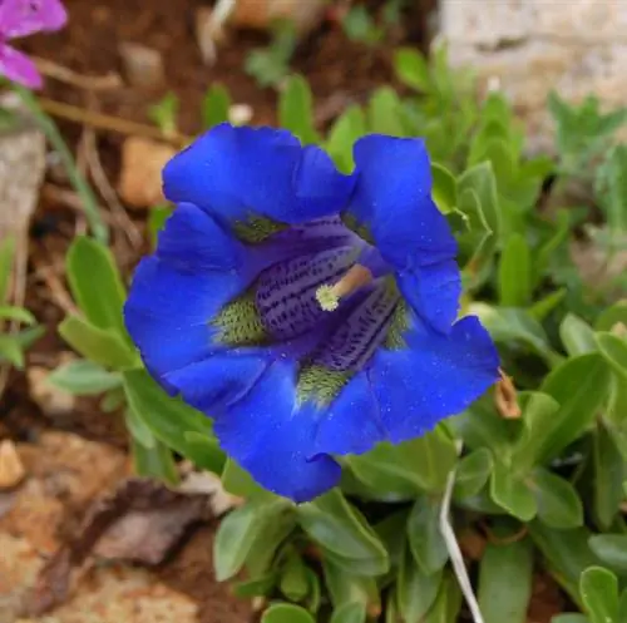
Input: Check whether the width of the blue gentian flower at (306,301) is under 10 centimetres. Answer yes or no.
Output: Yes
Input: The glossy green leaf at (573,400) width? [centimetres]
Output: About 0.8 centimetres
Input: the depth at the blue petal at (256,177)? [centimetres]
Output: About 22.9 centimetres
Input: Could you tell me how long the blue petal at (256,177) is in the real world? [centimetres]
Output: About 2.3 centimetres
Input: Estimate the physical length of the small rock at (143,171) from the picture. [centimetres]
Output: About 1.2 centimetres
